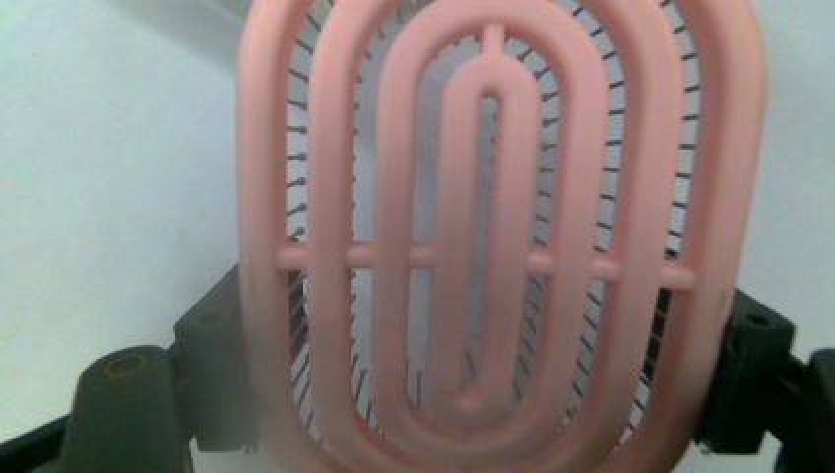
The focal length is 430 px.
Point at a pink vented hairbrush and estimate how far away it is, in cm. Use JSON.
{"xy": [461, 241], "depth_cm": 6.3}
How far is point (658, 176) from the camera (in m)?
0.06
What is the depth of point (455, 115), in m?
0.06
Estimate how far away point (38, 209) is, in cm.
13.8
